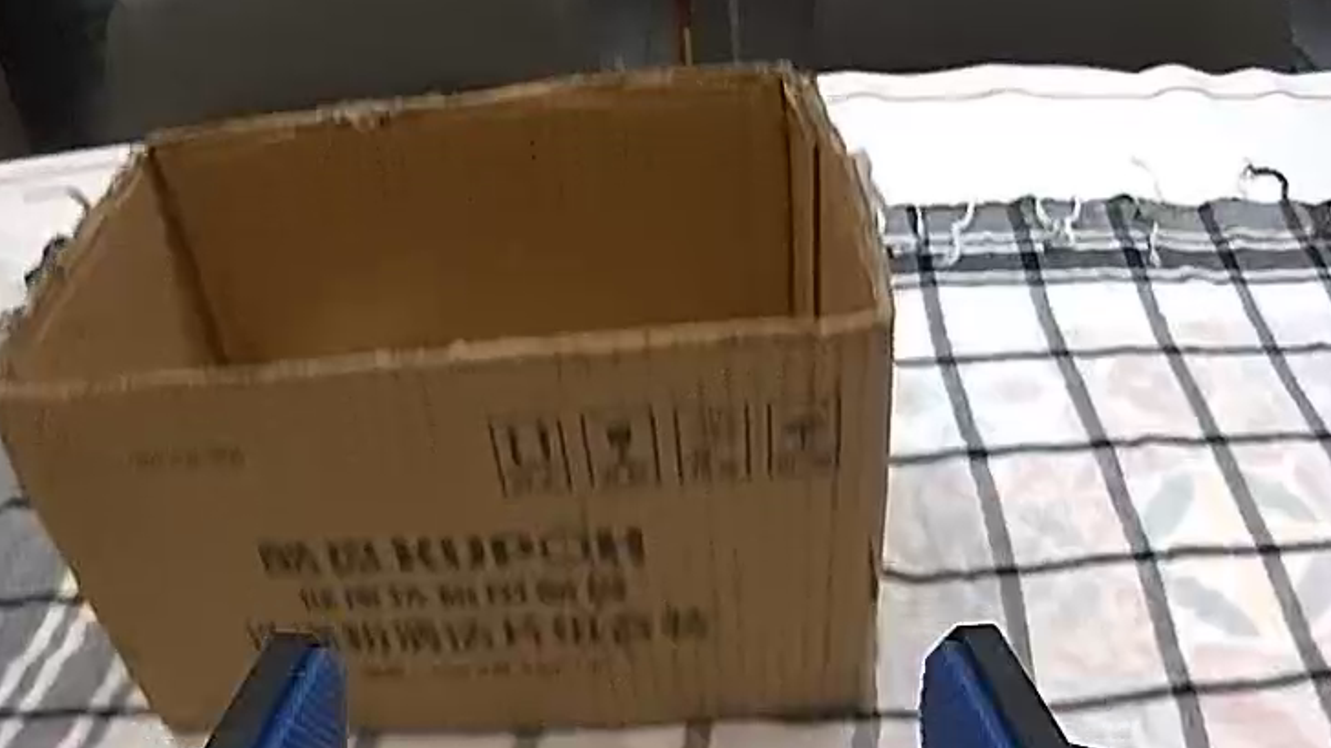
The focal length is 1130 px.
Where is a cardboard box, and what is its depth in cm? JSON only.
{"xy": [505, 392], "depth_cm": 25.2}
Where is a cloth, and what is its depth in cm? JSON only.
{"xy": [1319, 523], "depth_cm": 36.8}
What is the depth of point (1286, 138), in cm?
61.8
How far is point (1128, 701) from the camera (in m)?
0.322
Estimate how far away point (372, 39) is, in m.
0.754
